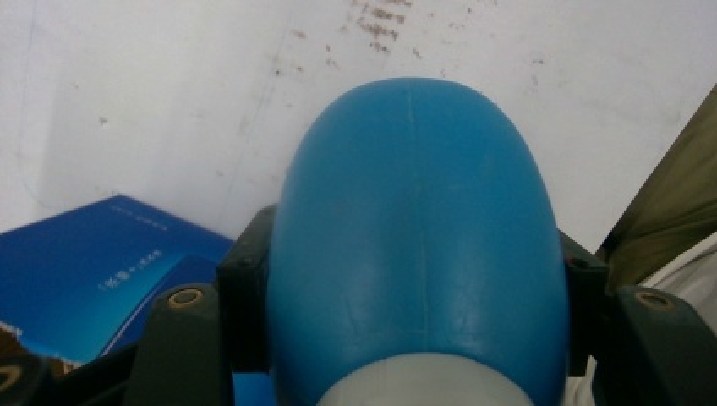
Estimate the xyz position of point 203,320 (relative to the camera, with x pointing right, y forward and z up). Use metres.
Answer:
(-0.027, 0.064, -0.021)

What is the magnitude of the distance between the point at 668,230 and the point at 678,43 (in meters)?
0.21

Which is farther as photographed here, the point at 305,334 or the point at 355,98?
the point at 355,98

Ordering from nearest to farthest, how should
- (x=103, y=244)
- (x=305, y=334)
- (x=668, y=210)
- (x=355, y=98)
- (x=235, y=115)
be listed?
(x=305, y=334) → (x=355, y=98) → (x=103, y=244) → (x=235, y=115) → (x=668, y=210)

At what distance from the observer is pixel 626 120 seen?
279mm

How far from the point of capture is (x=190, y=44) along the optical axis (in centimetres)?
27.6

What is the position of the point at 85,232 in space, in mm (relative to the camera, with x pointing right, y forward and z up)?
(-187, 249, -20)

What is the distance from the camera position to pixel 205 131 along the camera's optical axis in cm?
29.4

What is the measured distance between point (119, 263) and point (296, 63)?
0.18 meters

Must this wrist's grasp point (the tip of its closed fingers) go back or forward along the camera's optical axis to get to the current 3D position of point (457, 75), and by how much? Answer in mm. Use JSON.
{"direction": "forward", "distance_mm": 161}

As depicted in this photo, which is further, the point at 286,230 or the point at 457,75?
the point at 457,75

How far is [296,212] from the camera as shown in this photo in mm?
77

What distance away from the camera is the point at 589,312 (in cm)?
7.7

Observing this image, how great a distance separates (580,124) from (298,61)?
221 millimetres

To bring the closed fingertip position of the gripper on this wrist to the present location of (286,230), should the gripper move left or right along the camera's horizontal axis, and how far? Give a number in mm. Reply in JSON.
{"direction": "left", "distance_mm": 25}

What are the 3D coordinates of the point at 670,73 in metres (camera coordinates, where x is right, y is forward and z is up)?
(0.231, 0.269, 0.096)

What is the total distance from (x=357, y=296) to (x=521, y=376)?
0.03m

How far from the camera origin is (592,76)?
27.1 cm

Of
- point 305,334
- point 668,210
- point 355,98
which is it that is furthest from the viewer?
point 668,210

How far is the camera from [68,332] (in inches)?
6.87

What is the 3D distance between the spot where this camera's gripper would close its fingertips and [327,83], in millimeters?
196

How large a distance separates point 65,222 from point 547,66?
0.36m

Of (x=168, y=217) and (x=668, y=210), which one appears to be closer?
(x=168, y=217)

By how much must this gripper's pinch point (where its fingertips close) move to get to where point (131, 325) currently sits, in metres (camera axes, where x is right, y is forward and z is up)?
(-0.130, 0.079, -0.057)

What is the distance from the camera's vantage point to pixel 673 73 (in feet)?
0.88

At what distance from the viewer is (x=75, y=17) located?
0.27 m

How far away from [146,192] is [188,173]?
0.141 feet
